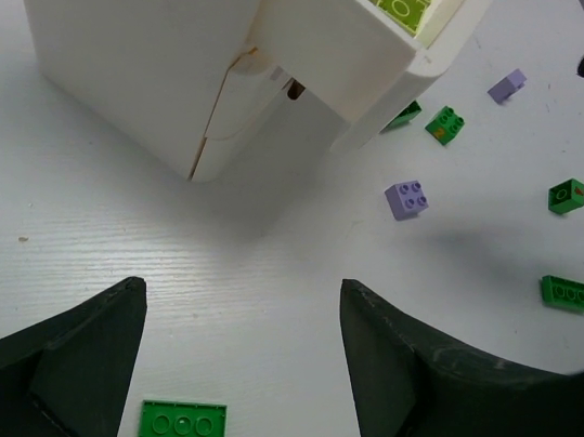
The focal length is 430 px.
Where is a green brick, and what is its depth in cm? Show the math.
Pixel: (169, 424)
Opposite edges: (139, 423), (225, 428)
Size in the image = √((225 - 139)² + (428 - 423)²) = 86 px
Physical size ≈ 6.4 cm
Depth = focal length × physical size / size in the image = 430 × 6.4 / 86 = 32.0 cm
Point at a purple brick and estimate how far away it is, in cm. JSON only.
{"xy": [407, 200], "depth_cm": 43.3}
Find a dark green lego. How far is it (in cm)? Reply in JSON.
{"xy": [566, 294], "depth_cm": 47.5}
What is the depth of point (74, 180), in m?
0.36
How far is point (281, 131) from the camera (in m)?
0.44
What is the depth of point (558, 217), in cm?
52.7
